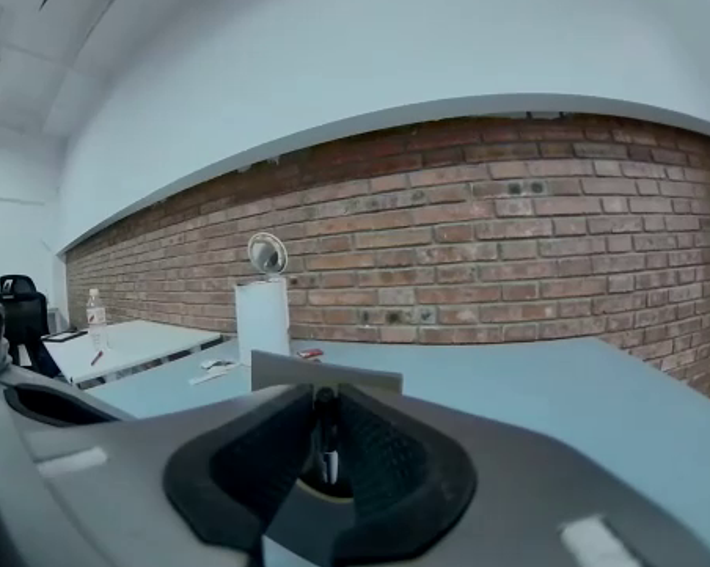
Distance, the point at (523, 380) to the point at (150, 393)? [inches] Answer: 29.9 inches.
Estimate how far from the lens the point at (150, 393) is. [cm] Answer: 36.7 centimetres.
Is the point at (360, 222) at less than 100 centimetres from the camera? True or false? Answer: True.
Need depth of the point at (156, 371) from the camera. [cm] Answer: 47.1 centimetres.
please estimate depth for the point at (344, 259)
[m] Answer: 0.733 metres.
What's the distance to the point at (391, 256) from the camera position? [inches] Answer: 27.3 inches.
